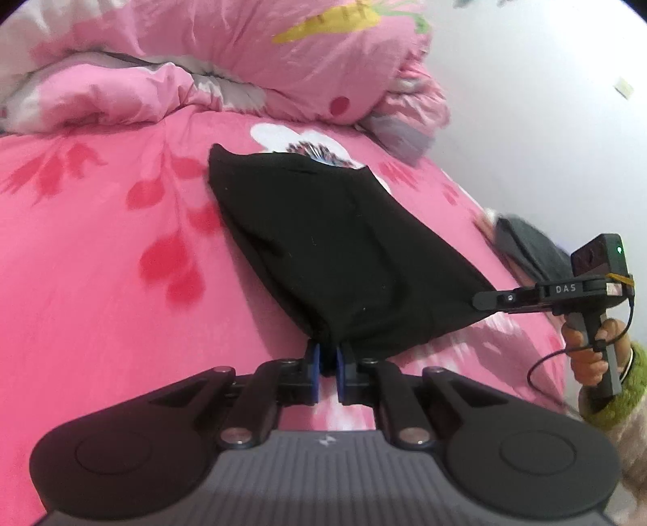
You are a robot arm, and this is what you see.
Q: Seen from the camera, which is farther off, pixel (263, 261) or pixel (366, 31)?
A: pixel (366, 31)
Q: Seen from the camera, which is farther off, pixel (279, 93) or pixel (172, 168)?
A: pixel (279, 93)
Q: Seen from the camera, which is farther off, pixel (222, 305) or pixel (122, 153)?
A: pixel (122, 153)
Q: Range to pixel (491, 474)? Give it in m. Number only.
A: 0.044
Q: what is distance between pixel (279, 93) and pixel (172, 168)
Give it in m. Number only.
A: 0.270
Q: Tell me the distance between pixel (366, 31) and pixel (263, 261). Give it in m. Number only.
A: 0.452
